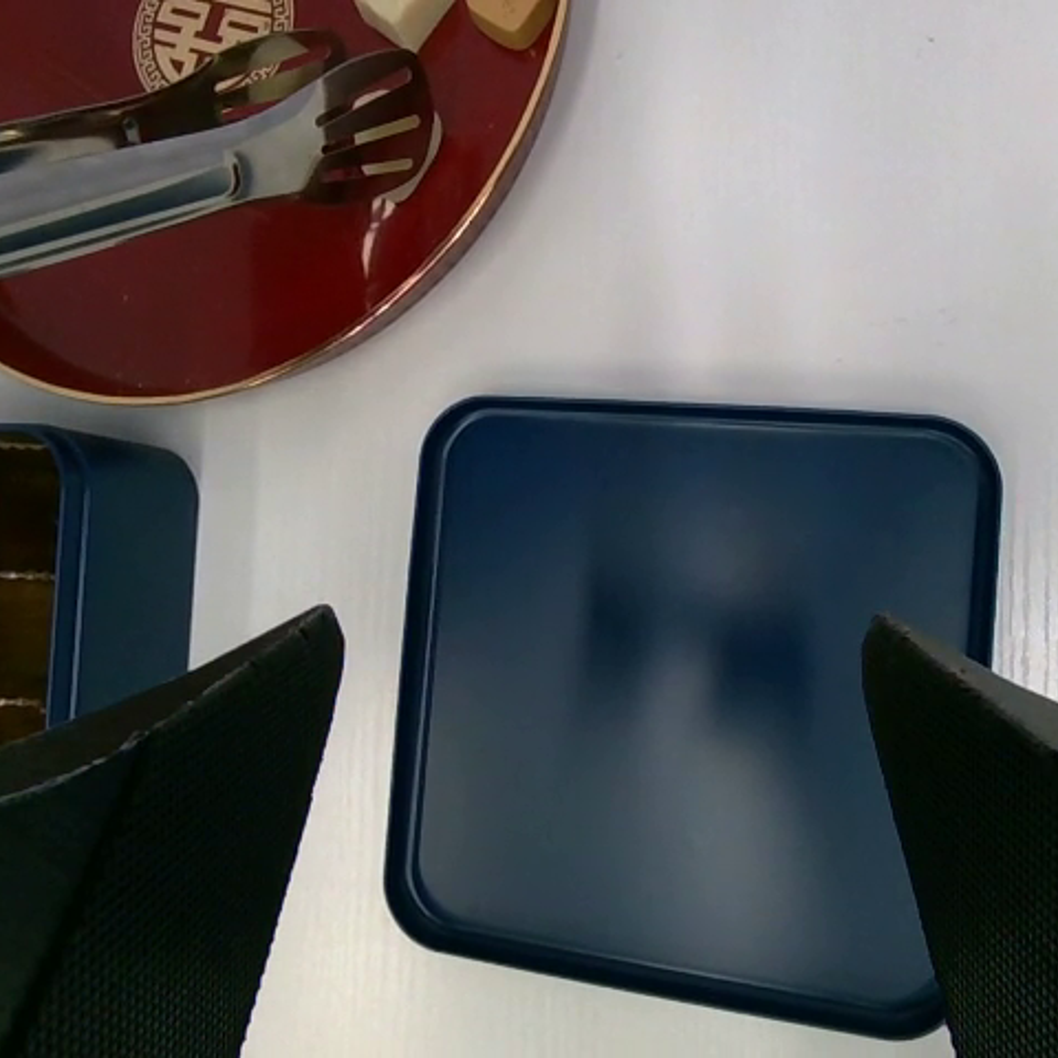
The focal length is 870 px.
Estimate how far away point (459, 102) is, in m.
0.302
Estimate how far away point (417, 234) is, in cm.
30.2
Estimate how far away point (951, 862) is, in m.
0.112
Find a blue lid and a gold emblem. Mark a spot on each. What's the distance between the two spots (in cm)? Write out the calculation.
Blue lid: at (642, 803), depth ≈ 28.1 cm
Gold emblem: at (177, 31), depth ≈ 33.1 cm
Gap across the image ≈ 33.4 cm
Depth gap = 33.1 - 28.1 = 5.0 cm
Total distance = sqrt(gap across the image^2 + depth gap^2) = sqrt(33.4^2 + 5.0^2) = 33.8 cm
